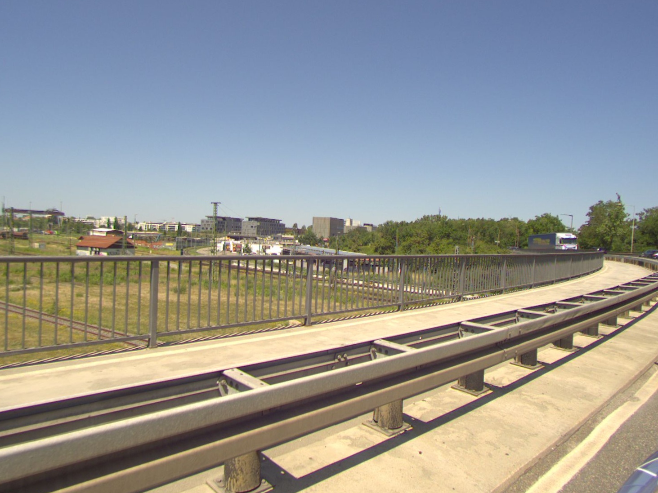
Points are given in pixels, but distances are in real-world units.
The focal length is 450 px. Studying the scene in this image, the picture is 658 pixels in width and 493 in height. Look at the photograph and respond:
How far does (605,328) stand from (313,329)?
126ft

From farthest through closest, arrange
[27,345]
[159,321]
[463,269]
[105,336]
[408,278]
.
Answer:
[159,321]
[105,336]
[27,345]
[463,269]
[408,278]

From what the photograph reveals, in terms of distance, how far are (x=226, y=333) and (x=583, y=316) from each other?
37.9m

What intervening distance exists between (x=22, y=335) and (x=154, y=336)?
10.8 m

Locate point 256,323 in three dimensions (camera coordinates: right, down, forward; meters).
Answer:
(-7.67, 7.76, 46.22)

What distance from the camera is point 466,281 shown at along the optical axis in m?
10.0

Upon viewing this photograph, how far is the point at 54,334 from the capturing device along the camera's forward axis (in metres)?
36.7

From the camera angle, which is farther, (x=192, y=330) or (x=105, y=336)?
(x=192, y=330)

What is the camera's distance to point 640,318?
8.92 metres

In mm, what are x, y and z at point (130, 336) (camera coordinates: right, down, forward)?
(-17892, 7835, 38861)

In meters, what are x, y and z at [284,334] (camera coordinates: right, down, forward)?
(-4.27, 7.98, 41.95)

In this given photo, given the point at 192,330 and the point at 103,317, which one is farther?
the point at 103,317

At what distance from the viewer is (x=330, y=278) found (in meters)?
6.79

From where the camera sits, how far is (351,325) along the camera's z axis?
48214 millimetres

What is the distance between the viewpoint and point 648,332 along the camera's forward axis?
302 inches

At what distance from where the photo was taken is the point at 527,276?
12955 mm

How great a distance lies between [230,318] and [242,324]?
3689mm

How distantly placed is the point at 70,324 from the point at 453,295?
44286mm

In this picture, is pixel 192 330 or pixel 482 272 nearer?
pixel 482 272

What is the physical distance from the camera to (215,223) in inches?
2954

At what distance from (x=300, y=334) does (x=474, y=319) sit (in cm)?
3611

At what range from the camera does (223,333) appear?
40.8m

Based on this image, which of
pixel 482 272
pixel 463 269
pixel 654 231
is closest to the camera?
pixel 463 269
